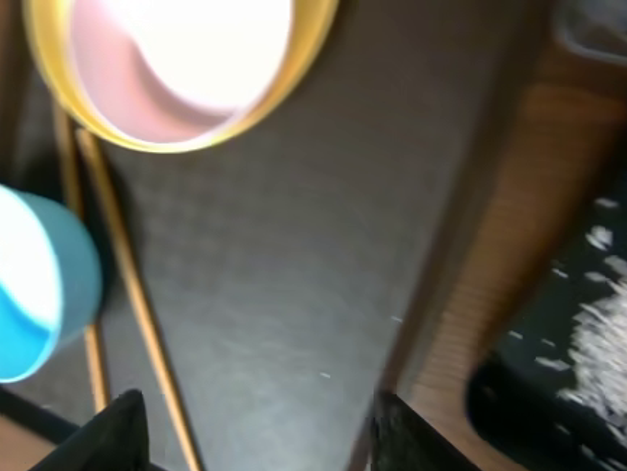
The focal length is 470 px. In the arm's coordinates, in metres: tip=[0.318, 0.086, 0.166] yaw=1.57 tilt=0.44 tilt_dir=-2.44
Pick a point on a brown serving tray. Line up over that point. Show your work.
Brown serving tray: pixel (345, 248)
Spot straight below the gripper: (346, 293)
Gap right in the picture: about -0.002 m
Gap up in the picture: about 0.025 m
Picture right, in the arm's axes = (cos(yaw), sin(yaw)) = (cos(1.57), sin(1.57)) = (0.001, 1.000)
Picture up, in the arm's axes = (-sin(yaw), cos(yaw)) = (-1.000, 0.001)
Move = gap right * picture right + gap up * picture up = -0.002 * (0.001, 1.000) + 0.025 * (-1.000, 0.001) = (-0.025, -0.002) m
Goal = tip + move = (0.318, 0.086) + (-0.025, -0.002) = (0.293, 0.084) m
Distance to move = sqrt((-0.025)^2 + (-0.002)^2) = 0.025 m
Lined up before the move (within 0.02 m)? 0.025 >= 0.02, so no
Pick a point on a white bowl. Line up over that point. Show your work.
White bowl: pixel (186, 52)
Spot straight below the gripper: (346, 293)
Gap right in the picture: about -0.094 m
Gap up in the picture: about 0.136 m
Picture right, in the arm's axes = (cos(yaw), sin(yaw)) = (cos(1.57), sin(1.57)) = (0.001, 1.000)
Picture up, in the arm's axes = (-sin(yaw), cos(yaw)) = (-1.000, 0.001)
Move = gap right * picture right + gap up * picture up = -0.094 * (0.001, 1.000) + 0.136 * (-1.000, 0.001) = (-0.136, -0.094) m
Goal = tip + move = (0.318, 0.086) + (-0.136, -0.094) = (0.182, -0.008) m
Distance to move = sqrt((-0.136)^2 + (-0.094)^2) = 0.165 m
Lined up before the move (within 0.02 m)? 0.165 >= 0.02, so no
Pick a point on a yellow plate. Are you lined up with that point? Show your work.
Yellow plate: pixel (55, 73)
Spot straight below the gripper: (346, 293)
Gap right in the picture: about -0.175 m
Gap up in the picture: about 0.128 m
Picture right, in the arm's axes = (cos(yaw), sin(yaw)) = (cos(1.57), sin(1.57)) = (0.001, 1.000)
Picture up, in the arm's axes = (-sin(yaw), cos(yaw)) = (-1.000, 0.001)
Move = gap right * picture right + gap up * picture up = -0.175 * (0.001, 1.000) + 0.128 * (-1.000, 0.001) = (-0.128, -0.175) m
Goal = tip + move = (0.318, 0.086) + (-0.128, -0.175) = (0.190, -0.089) m
Distance to move = sqrt((-0.128)^2 + (-0.175)^2) = 0.217 m
Lined up (within 0.02 m)? 0.217 >= 0.02, so no
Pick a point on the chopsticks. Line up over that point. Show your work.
Chopsticks: pixel (135, 296)
Spot straight below the gripper: (346, 293)
Gap right in the picture: about -0.133 m
Gap up in the picture: about -0.009 m
Picture right, in the arm's axes = (cos(yaw), sin(yaw)) = (cos(1.57), sin(1.57)) = (0.001, 1.000)
Picture up, in the arm's axes = (-sin(yaw), cos(yaw)) = (-1.000, 0.001)
Move = gap right * picture right + gap up * picture up = -0.133 * (0.001, 1.000) + (-0.009) * (-1.000, 0.001) = (0.009, -0.133) m
Goal = tip + move = (0.318, 0.086) + (0.009, -0.133) = (0.327, -0.047) m
Distance to move = sqrt(0.009^2 + (-0.133)^2) = 0.133 m
Lined up before the move (within 0.02 m)? 0.133 >= 0.02, so no
